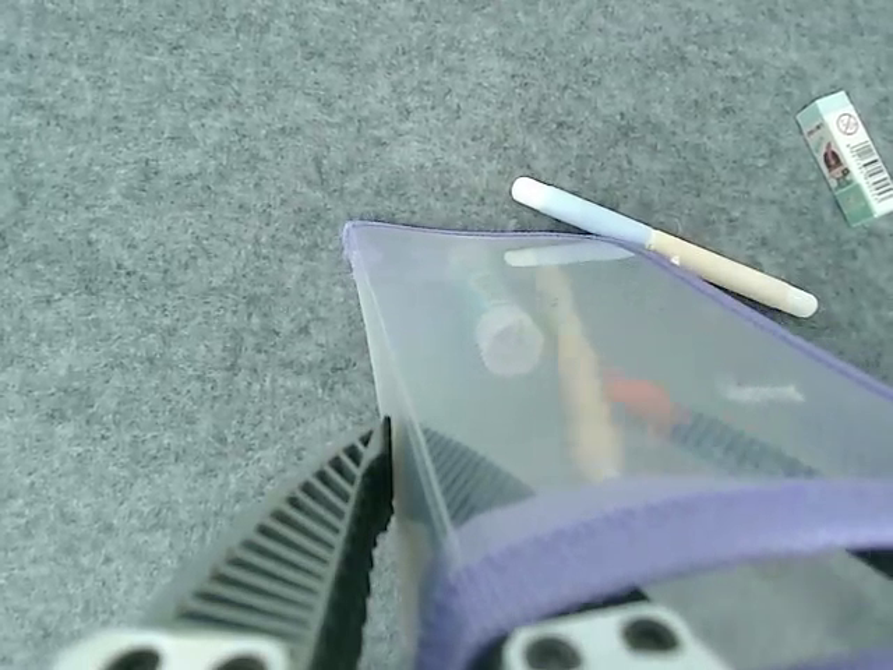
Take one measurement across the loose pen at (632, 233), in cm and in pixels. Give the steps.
Real size ~ 14.2 cm
Opposite edges: (514, 185), (817, 310)
Size in pixels = sqrt((817 - 514)**2 + (310 - 185)**2) = 328 px
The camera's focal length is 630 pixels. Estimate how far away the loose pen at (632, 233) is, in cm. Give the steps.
Distance = focal length * real size / size in pixels = 630 * 14.2 / 328 = 27.3 cm
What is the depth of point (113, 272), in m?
0.26
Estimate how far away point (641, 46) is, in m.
0.30
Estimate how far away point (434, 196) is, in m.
0.28
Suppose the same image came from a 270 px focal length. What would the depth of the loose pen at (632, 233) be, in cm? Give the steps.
Distance = focal length * real size / size in pixels = 270 * 14.2 / 328 = 11.7 cm
